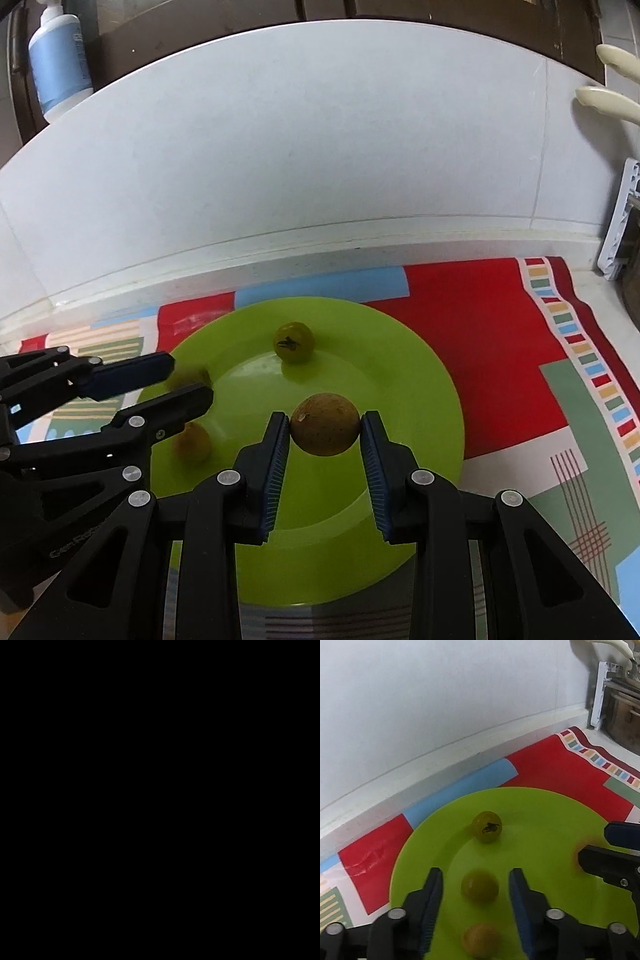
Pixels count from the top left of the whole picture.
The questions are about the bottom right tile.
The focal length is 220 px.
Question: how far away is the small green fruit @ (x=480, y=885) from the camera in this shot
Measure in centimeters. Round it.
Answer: ~15 centimeters.

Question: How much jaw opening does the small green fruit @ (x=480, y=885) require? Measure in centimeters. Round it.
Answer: ~3 centimeters.

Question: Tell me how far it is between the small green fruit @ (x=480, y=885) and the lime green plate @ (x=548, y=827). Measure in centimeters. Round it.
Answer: ~10 centimeters.

